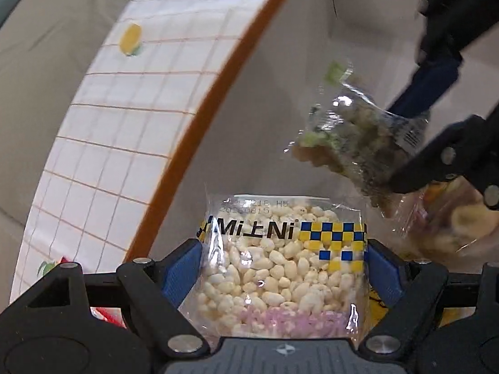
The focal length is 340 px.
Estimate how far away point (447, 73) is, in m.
0.131
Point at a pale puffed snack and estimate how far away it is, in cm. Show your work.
Position in the image: (282, 262)
Edge pixels: (201, 267), (365, 269)
Apparent size = √((365 - 201)² + (269 - 267)²) = 164 px
True size ≈ 6.2 cm
Distance from the camera = focal length · true size / apparent size = 340 · 6.2 / 164 = 12.9 cm
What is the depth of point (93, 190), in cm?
31.3
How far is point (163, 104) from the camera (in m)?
0.329
